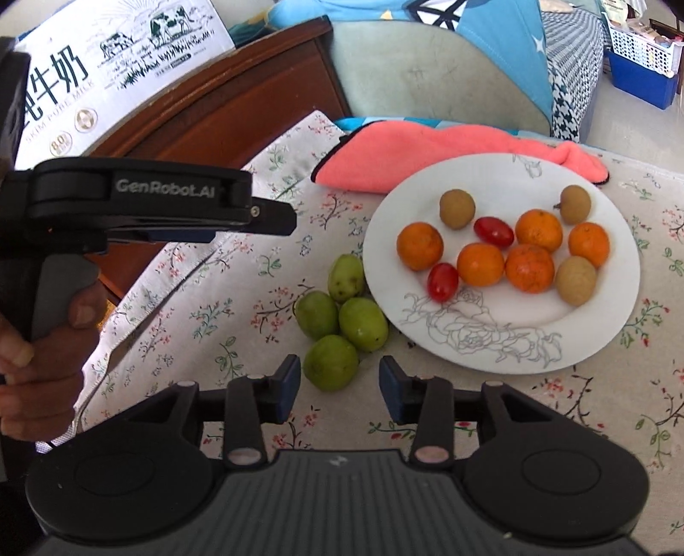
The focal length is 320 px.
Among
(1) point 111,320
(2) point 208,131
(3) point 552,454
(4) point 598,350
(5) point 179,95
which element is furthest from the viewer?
(2) point 208,131

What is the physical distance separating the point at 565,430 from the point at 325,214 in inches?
10.81

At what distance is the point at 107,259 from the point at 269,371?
9.97 inches

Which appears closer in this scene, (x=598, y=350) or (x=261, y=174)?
(x=598, y=350)

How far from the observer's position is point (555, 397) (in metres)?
0.13

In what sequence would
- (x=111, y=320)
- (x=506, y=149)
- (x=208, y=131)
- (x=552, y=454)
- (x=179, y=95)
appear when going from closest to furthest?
(x=552, y=454), (x=506, y=149), (x=179, y=95), (x=111, y=320), (x=208, y=131)

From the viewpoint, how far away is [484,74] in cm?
28.2

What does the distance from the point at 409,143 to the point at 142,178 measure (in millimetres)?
268

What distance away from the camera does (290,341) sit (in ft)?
0.73

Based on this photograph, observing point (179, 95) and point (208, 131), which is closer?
point (179, 95)

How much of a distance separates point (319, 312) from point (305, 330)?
0.02 m

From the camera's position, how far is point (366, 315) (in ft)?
0.61

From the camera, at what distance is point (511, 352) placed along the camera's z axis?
14.9 centimetres

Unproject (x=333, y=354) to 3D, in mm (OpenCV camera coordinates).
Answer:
(-2, 37, 174)

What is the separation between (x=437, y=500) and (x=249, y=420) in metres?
0.05

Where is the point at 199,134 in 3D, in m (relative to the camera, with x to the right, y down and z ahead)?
(-0.164, -0.184, 0.322)

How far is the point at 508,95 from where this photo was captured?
284mm

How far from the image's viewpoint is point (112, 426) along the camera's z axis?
0.06 m

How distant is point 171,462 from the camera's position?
0.164 ft

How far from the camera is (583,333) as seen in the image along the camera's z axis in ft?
0.45

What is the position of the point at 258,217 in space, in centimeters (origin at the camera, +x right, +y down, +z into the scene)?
(-3.6, -3.2, 14.0)

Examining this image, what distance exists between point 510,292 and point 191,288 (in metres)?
0.29

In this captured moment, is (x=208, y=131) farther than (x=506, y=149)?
Yes
